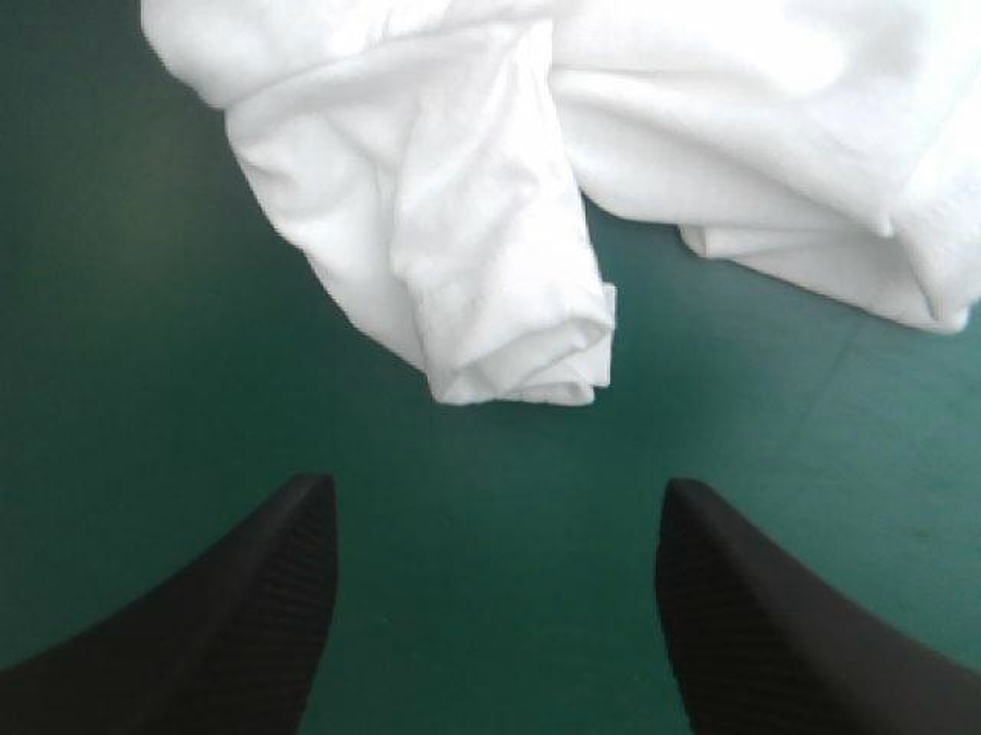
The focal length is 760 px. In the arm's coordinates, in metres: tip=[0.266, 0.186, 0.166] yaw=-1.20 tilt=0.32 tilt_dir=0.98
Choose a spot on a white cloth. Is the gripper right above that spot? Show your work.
White cloth: pixel (802, 130)
Spot straight below the gripper: (547, 424)
Gap right in the image: about 0.052 m
Gap up in the image: about 0.070 m
Image right, in the arm's axes = (cos(yaw), sin(yaw)) = (cos(-1.20), sin(-1.20)) = (0.362, -0.932)
Image up, in the arm's axes = (-sin(yaw), cos(yaw)) = (0.932, 0.362)
Move = gap right * image right + gap up * image up = 0.052 * (0.362, -0.932) + 0.070 * (0.932, 0.362) = (0.084, -0.023) m
Goal = tip + move = (0.266, 0.186) + (0.084, -0.023) = (0.350, 0.163) m
Distance to move = sqrt(0.084^2 + (-0.023)^2) = 0.087 m
Lined up (within 0.02 m)? 0.087 >= 0.02, so no
